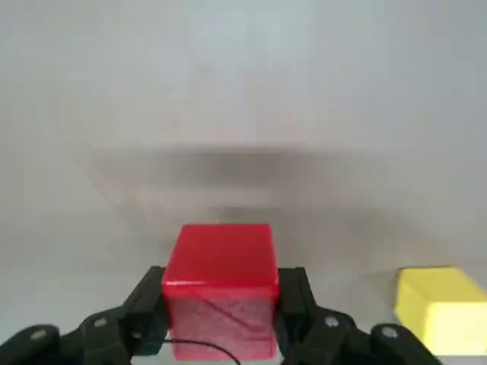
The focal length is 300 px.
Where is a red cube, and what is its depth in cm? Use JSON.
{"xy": [221, 293], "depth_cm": 11.4}
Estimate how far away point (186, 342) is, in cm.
12.6
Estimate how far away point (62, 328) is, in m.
0.285
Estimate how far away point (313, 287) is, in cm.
27.0
